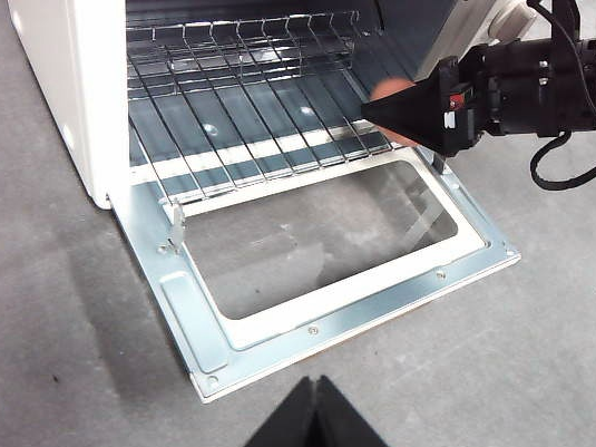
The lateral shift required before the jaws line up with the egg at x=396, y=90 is 6 cm right.
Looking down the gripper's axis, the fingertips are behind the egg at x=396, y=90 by 33 cm.
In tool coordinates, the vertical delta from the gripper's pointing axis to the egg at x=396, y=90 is 6 cm up.
